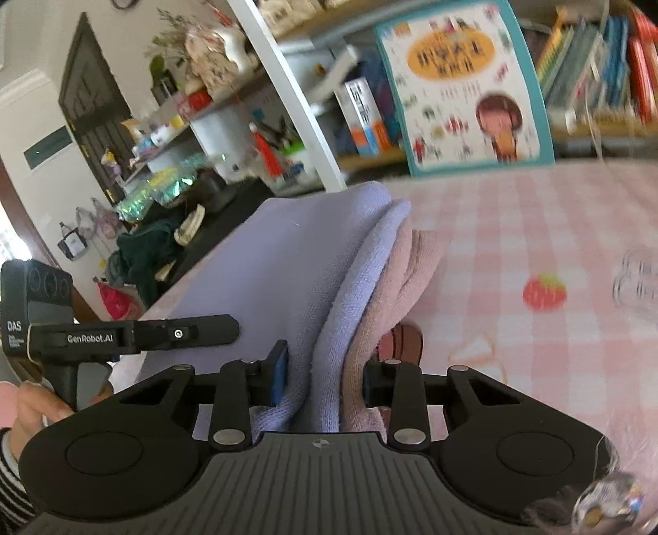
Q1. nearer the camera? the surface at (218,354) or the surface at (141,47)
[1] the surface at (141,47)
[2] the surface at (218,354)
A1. [2] the surface at (218,354)

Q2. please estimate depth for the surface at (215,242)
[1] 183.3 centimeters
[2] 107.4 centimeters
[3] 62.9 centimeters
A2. [3] 62.9 centimeters

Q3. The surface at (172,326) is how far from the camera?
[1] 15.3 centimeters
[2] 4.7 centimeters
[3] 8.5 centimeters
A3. [1] 15.3 centimeters

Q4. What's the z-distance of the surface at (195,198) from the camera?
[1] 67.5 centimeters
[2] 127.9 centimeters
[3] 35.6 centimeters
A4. [1] 67.5 centimeters

